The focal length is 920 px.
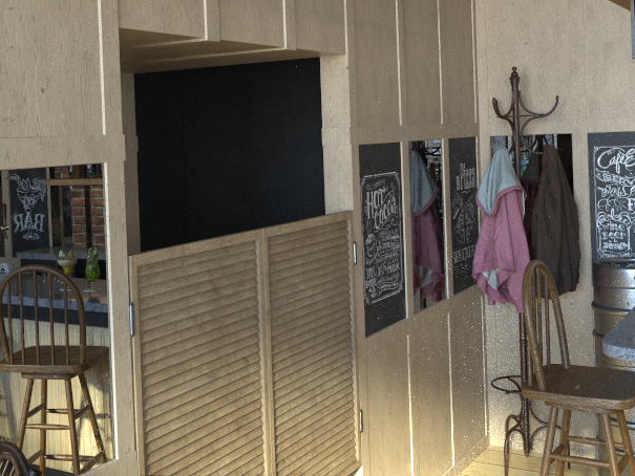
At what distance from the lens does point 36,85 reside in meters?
2.10

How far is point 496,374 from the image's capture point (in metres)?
5.14

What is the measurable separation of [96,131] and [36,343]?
0.55 metres

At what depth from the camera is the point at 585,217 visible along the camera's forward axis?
4837 mm

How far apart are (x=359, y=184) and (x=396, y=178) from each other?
39 centimetres

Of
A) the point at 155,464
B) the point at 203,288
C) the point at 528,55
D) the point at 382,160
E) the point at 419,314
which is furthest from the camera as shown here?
the point at 528,55

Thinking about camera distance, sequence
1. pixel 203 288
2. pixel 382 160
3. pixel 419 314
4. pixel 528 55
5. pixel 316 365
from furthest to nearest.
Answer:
pixel 528 55 → pixel 419 314 → pixel 382 160 → pixel 316 365 → pixel 203 288

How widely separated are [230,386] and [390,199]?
138 cm

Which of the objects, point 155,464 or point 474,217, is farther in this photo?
point 474,217

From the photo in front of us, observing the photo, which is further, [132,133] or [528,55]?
[528,55]

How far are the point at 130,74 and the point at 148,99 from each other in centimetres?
86

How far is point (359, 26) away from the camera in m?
3.69

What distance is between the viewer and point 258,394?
3.06 metres

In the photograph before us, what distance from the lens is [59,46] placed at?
216 centimetres

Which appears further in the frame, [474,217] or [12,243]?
[474,217]

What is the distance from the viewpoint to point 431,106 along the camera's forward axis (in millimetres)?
4413

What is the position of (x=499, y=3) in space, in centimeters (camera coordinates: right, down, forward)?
(94, -123, 490)

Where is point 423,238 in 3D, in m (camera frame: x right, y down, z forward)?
(0.48, 0.00, 4.34)

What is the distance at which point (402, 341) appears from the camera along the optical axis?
4.13m

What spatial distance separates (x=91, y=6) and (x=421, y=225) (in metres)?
2.36

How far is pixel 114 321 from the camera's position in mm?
2377

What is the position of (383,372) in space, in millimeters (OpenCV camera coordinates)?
(267, 551, 3953)

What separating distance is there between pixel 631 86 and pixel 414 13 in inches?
47.4
